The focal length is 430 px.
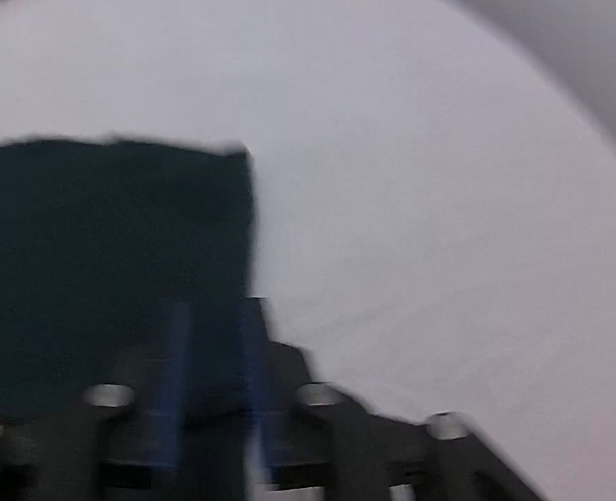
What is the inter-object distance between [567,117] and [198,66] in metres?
0.330

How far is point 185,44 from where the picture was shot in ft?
1.151

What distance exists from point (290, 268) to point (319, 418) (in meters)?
0.141

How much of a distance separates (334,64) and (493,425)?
28.7cm

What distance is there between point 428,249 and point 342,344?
0.074 m

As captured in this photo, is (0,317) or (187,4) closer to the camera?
(0,317)

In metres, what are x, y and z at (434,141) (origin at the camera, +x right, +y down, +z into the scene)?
(0.090, -0.072, 0.280)

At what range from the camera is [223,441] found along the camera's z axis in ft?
0.528

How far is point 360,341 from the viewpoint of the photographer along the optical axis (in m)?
0.197

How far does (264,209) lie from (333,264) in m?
0.051

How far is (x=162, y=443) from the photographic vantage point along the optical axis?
2.74 inches

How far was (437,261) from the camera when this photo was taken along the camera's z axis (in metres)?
0.225

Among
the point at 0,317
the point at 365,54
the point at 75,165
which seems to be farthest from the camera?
the point at 365,54

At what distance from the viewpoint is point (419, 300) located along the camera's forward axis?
0.212 m

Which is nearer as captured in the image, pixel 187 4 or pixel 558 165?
pixel 558 165

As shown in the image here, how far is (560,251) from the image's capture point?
0.765 feet

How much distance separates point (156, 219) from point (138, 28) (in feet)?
0.902

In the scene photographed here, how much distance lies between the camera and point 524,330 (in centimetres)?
20.4

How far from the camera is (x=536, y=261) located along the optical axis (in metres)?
0.228

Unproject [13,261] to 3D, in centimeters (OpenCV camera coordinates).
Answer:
(-16.0, 1.0, 19.5)

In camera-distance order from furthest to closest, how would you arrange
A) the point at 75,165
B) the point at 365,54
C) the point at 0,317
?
the point at 365,54
the point at 75,165
the point at 0,317

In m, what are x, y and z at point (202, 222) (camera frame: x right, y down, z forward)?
(-0.057, -0.015, 0.226)

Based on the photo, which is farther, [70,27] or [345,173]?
[70,27]
